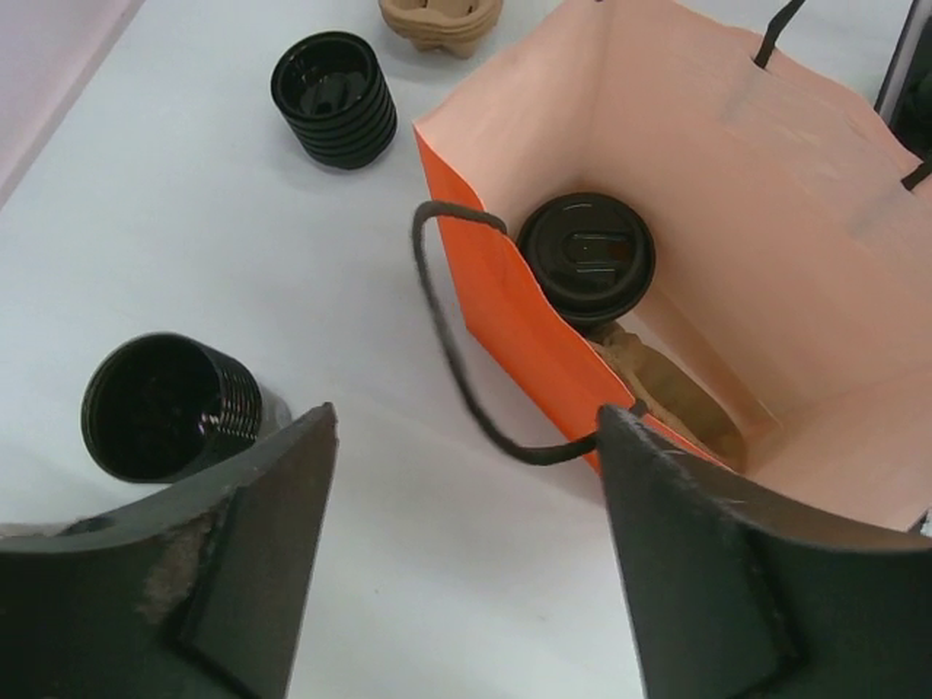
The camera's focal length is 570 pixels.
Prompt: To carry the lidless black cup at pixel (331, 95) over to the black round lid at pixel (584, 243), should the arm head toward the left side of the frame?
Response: no

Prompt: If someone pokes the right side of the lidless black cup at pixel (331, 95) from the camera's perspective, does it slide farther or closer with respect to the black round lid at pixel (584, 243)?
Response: farther

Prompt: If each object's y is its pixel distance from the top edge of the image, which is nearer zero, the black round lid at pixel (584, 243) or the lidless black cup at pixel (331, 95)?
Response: the lidless black cup

